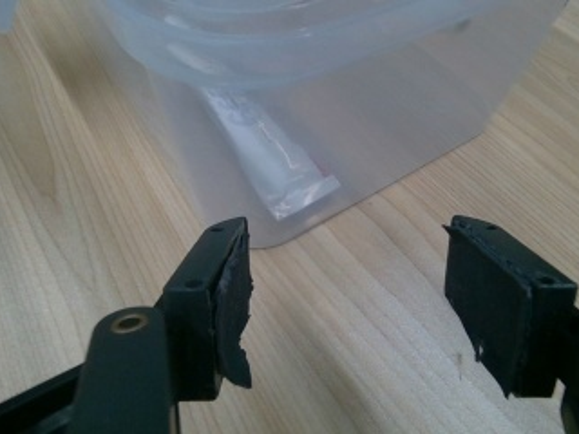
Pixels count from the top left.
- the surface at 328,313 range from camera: 15 centimeters.
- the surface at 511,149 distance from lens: 20 centimeters.
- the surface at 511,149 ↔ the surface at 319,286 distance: 13 centimeters.
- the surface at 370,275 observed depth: 16 centimeters.
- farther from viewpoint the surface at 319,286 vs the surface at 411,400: The surface at 319,286.
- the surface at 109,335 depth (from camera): 7 centimeters.
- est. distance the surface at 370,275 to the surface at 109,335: 12 centimeters.
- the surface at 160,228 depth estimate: 17 centimeters.
